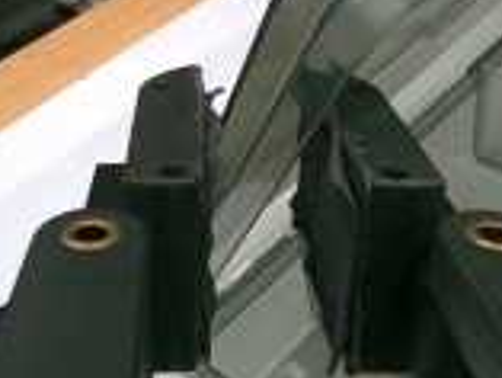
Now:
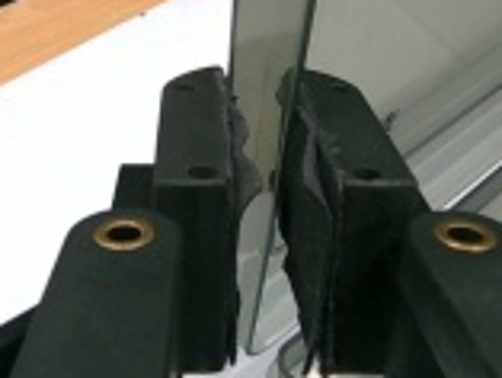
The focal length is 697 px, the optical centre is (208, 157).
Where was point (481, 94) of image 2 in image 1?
hidden
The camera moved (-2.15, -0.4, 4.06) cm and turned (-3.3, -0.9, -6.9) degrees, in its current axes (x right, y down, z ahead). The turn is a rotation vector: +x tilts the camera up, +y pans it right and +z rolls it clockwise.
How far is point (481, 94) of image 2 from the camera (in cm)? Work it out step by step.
In image 1: hidden, so can't triangulate
Estimated depth ≈ 20.4 cm
